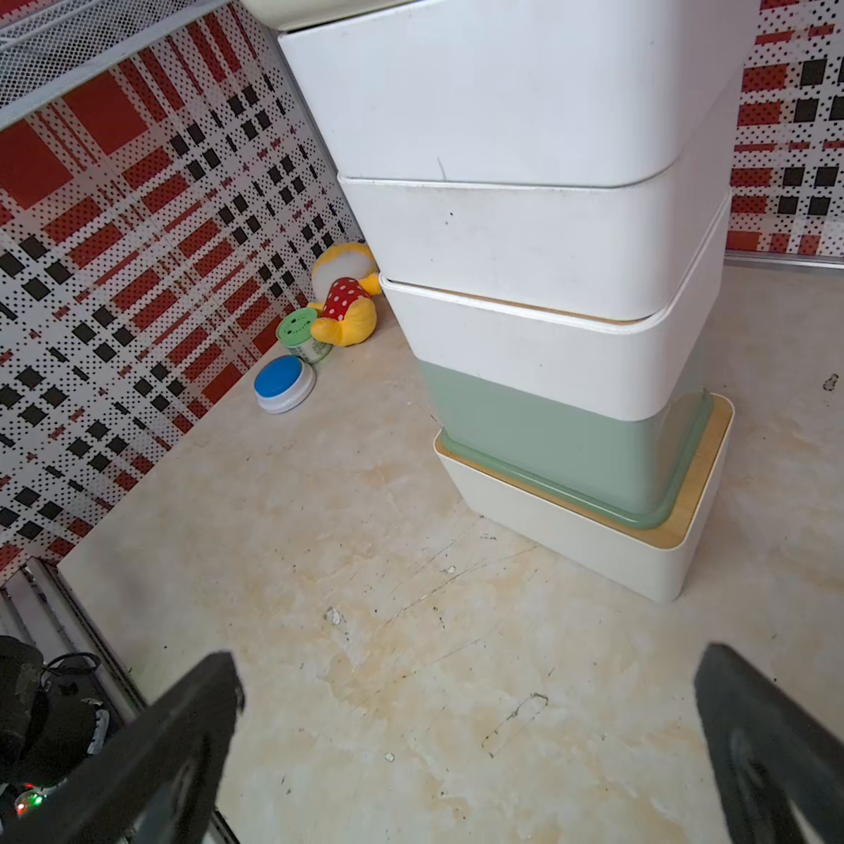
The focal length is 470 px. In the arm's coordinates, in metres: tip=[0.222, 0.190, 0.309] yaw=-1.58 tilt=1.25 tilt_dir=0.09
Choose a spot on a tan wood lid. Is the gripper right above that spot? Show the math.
Tan wood lid: at (668, 535)
Spot straight below the gripper: (596, 840)
Error right in the picture ≈ 0.081 m
Error up in the picture ≈ 0.134 m
Picture right, in the arm's axes = (cos(yaw), sin(yaw)) = (cos(-1.58), sin(-1.58)) = (-0.009, -1.000)
Picture up, in the arm's axes = (-sin(yaw), cos(yaw)) = (1.000, -0.009)
Move = error right × picture right + error up × picture up = 0.081 × (-0.009, -1.000) + 0.134 × (1.000, -0.009) = (0.133, -0.082) m
Goal = tip + move = (0.222, 0.190) + (0.133, -0.082) = (0.355, 0.108) m
Distance to move = √(0.133² + (-0.082)²) = 0.156 m
Lined up (within 0.02 m)? 0.156 ≥ 0.02, so no
